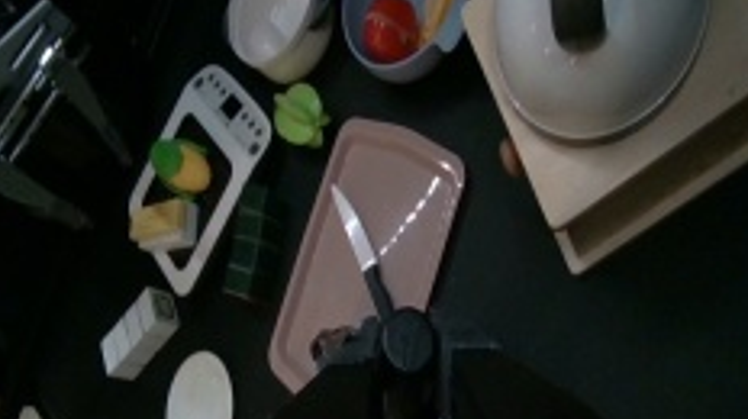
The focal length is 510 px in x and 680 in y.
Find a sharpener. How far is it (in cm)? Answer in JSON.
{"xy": [137, 330], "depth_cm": 59.7}
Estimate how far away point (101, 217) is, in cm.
73.0
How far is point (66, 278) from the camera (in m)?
0.748
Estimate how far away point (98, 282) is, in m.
0.710
